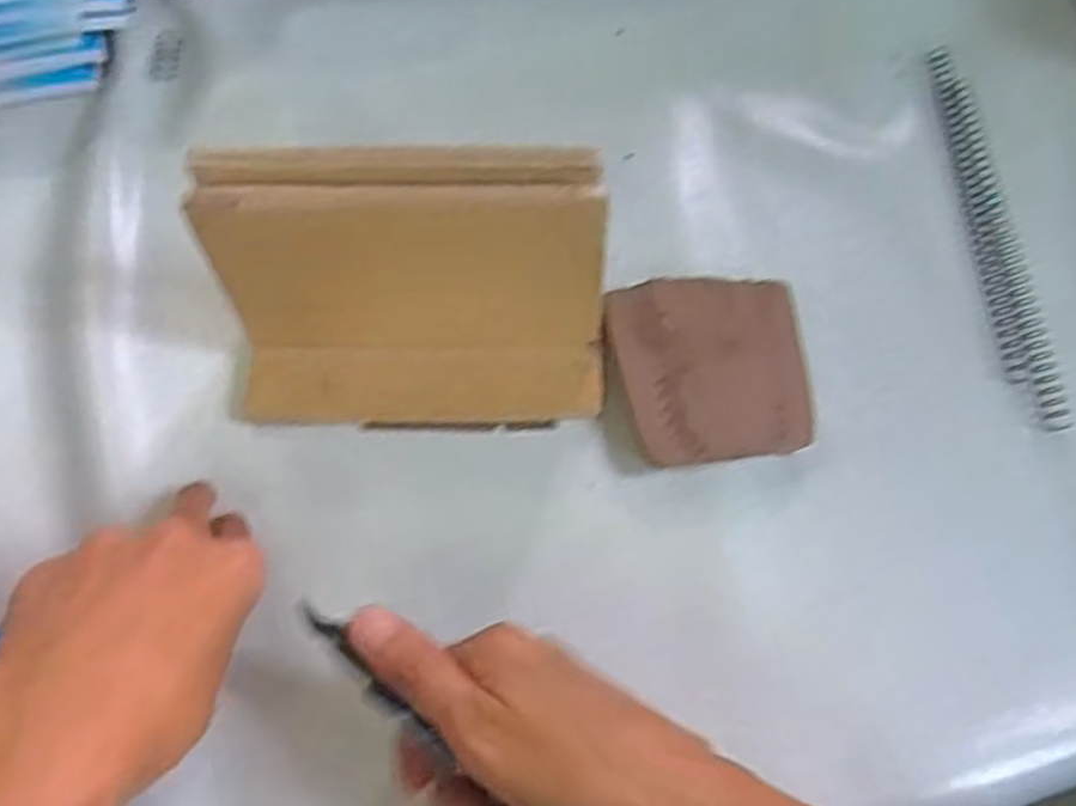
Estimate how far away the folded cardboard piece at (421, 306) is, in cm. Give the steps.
Opposite edges: (182, 207), (609, 207)
Real size ≈ 17.6 cm
Size in the image = 609 − 182 = 427 px
Focal length ≈ 950 px
Depth = focal length × real size / size in the image = 950 × 17.6 / 427 = 39.2 cm
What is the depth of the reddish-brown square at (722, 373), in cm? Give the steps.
Opposite edges: (604, 373), (809, 373)
Real size ≈ 9.4 cm
Size in the image = 809 − 604 = 205 px
Depth = focal length × real size / size in the image = 950 × 9.4 / 205 = 43.6 cm
